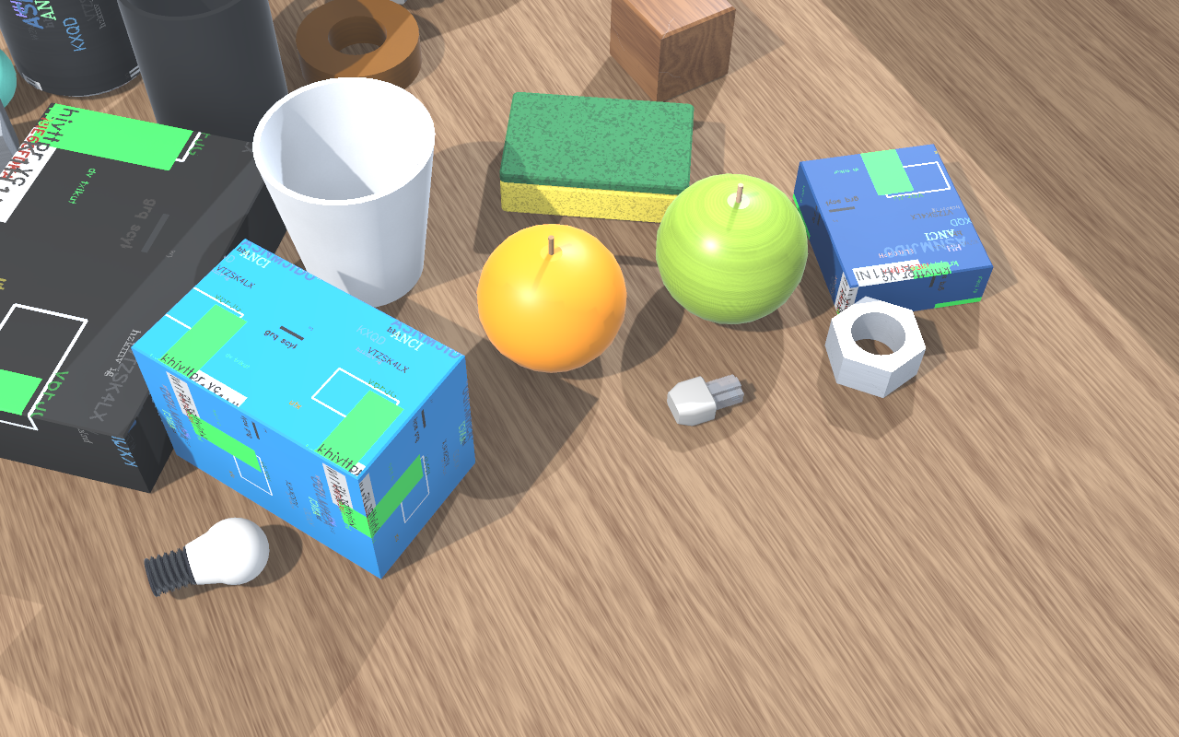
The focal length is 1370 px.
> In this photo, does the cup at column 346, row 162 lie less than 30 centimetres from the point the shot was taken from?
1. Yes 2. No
2.
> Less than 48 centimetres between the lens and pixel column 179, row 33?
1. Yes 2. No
2.
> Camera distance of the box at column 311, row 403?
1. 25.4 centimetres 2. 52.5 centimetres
2.
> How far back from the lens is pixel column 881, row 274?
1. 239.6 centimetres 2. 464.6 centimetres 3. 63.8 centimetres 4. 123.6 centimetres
3.
